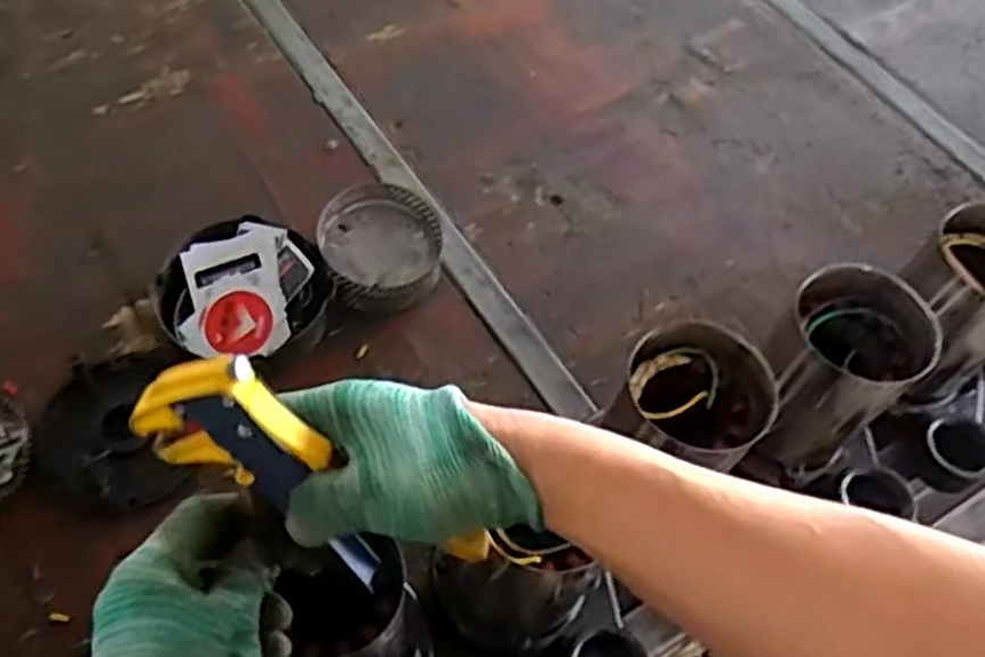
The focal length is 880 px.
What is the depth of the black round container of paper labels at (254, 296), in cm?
73.7
